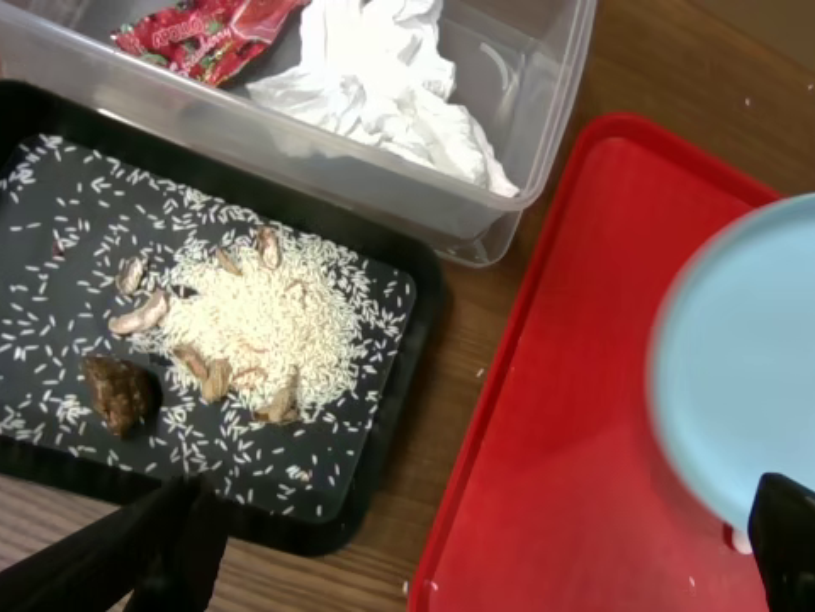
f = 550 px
<question>The red serving tray seen at (x=576, y=532) - right of the hand or not? Write 1 for yes and 0 for no.</question>
<answer>1</answer>
<question>If I want the fingers aimed exactly at the black tray seen at (x=5, y=111), how do I shift them without going forward?</question>
<answer>Left by 26.8 cm, up by 3.7 cm.</answer>
<question>what correction lines the end effector up with the red wrapper seen at (x=202, y=36)? horizontal and vertical</question>
<answer>Left by 18.4 cm, up by 7.4 cm.</answer>
<question>From this vantage point, how far off is the red serving tray seen at (x=576, y=532)?</question>
<answer>36.8 cm.</answer>
<question>If the end effector travels 10 cm straight along where it's pointed, does it stop short of the black tray seen at (x=5, y=111)? Write 1 for yes and 0 for no.</question>
<answer>1</answer>
<question>how far forward along the gripper's axis is the red wrapper seen at (x=202, y=36) relative to the finger tips</question>
<answer>32.0 cm.</answer>
